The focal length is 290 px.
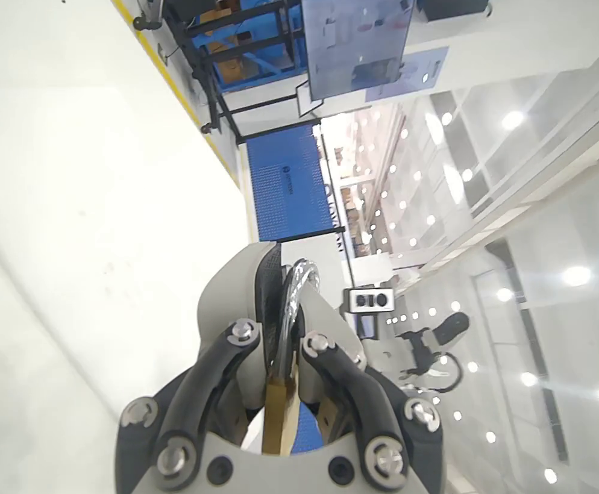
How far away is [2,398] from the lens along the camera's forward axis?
142 mm

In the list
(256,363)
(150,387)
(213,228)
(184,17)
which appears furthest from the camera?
(184,17)

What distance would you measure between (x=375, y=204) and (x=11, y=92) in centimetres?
699.9

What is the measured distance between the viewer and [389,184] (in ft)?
21.686

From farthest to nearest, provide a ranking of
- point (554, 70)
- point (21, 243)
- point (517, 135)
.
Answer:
point (517, 135) → point (554, 70) → point (21, 243)

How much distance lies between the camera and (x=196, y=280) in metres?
0.417

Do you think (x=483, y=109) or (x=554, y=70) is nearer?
(x=554, y=70)

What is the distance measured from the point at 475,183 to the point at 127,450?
5646 mm

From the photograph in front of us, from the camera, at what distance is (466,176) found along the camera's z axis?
16.411ft

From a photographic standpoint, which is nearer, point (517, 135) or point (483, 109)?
point (517, 135)

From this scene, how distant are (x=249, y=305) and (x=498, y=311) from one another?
19.181ft

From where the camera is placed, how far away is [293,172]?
3630 mm

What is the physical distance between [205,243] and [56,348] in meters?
0.300

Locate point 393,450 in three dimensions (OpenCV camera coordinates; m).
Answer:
(0.020, 0.044, 0.058)

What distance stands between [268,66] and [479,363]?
18.860 ft

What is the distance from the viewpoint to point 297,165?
3654mm

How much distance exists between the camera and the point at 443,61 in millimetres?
3065

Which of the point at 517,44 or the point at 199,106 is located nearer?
the point at 199,106

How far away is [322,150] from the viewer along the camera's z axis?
373.0 cm

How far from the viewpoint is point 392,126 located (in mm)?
5635

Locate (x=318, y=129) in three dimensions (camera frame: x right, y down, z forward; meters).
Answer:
(0.238, -1.480, 3.779)

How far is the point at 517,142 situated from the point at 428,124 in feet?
5.227

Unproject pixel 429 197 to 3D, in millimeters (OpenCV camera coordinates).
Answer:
(2499, -951, 5712)
